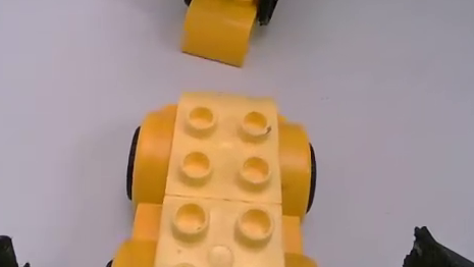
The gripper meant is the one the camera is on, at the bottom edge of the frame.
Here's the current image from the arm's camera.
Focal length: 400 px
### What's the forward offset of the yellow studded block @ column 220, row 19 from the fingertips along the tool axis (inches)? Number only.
4.7

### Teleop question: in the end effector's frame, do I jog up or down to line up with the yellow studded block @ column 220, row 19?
up

